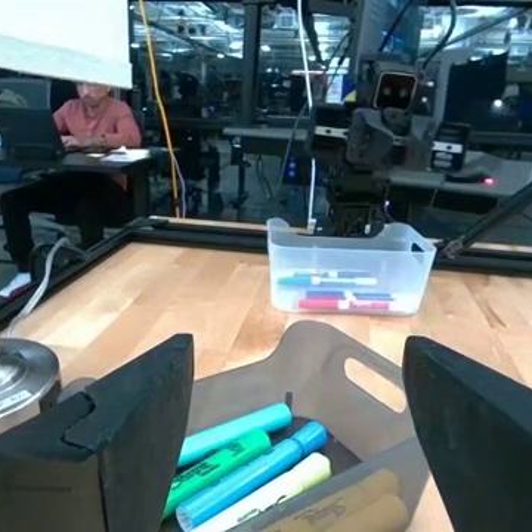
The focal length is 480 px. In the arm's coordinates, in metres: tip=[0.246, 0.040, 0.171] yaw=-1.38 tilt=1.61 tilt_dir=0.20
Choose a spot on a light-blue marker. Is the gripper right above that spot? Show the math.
Light-blue marker: at (269, 418)
Where the gripper would land: below the picture
Offset right in the picture ≈ 0.006 m
Offset up in the picture ≈ 0.200 m
Picture right, in the arm's axes = (cos(yaw), sin(yaw)) = (cos(-1.38), sin(-1.38)) = (0.190, -0.982)
Picture up, in the arm's axes = (-sin(yaw), cos(yaw)) = (0.982, 0.190)
Move = offset right × picture right + offset up × picture up = 0.006 × (0.190, -0.982) + 0.200 × (0.982, 0.190) = (0.198, 0.032) m
Goal = tip + move = (0.246, 0.040) + (0.198, 0.032) = (0.444, 0.072) m
Length of the move = √(0.198² + 0.032²) = 0.201 m
Lined up (within 0.02 m)? 0.201 ≥ 0.02, so no
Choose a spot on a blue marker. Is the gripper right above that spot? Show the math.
Blue marker: at (253, 475)
Where the gripper would land: below the picture
Offset right in the picture ≈ -0.005 m
Offset up in the picture ≈ 0.151 m
Picture right, in the arm's axes = (cos(yaw), sin(yaw)) = (cos(-1.38), sin(-1.38)) = (0.190, -0.982)
Picture up, in the arm's axes = (-sin(yaw), cos(yaw)) = (0.982, 0.190)
Move = offset right × picture right + offset up × picture up = -0.005 × (0.190, -0.982) + 0.151 × (0.982, 0.190) = (0.147, 0.034) m
Goal = tip + move = (0.246, 0.040) + (0.147, 0.034) = (0.393, 0.074) m
Length of the move = √(0.147² + 0.034²) = 0.151 m
Lined up (within 0.02 m)? 0.151 ≥ 0.02, so no
